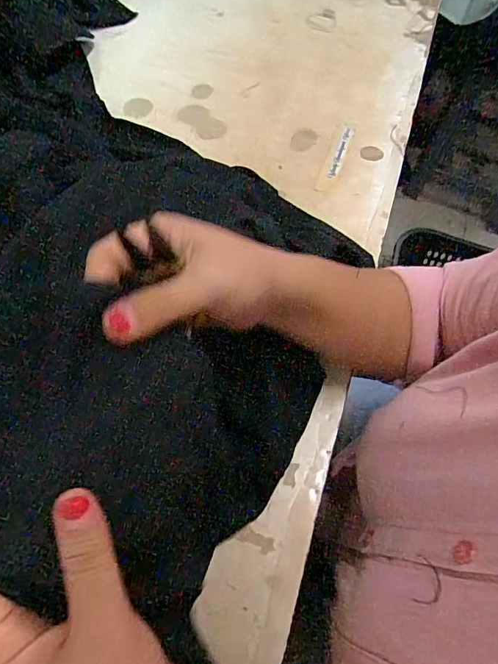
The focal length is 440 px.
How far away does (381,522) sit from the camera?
280mm

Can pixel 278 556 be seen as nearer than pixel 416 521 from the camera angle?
No

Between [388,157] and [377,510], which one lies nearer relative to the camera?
[377,510]

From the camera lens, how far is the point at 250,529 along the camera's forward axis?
0.326 m

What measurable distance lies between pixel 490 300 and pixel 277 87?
0.418 meters

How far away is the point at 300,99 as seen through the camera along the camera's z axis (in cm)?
54.1

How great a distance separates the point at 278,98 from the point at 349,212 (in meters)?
0.194

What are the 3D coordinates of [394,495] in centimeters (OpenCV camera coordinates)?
(9.2, 10.3, 27.4)

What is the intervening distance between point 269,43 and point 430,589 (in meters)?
0.633

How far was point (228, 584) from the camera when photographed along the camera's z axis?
1.012 ft

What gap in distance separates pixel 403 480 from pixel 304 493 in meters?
0.091

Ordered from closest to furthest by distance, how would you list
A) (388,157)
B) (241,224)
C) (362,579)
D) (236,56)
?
(362,579)
(241,224)
(388,157)
(236,56)

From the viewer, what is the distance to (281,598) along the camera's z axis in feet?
0.992

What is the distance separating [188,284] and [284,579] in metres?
0.226

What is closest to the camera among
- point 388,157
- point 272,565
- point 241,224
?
point 272,565

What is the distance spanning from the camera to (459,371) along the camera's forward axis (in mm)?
276

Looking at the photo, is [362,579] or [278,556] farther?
[278,556]

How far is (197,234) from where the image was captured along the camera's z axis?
0.765ft

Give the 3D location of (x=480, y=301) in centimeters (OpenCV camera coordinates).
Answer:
(15.3, -2.1, 28.3)

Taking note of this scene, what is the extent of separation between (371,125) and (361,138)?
26 mm

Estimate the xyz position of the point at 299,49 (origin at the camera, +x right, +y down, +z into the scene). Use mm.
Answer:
(68, -382, 587)

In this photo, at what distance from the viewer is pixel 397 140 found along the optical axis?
504 mm

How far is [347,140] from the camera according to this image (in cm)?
50.6
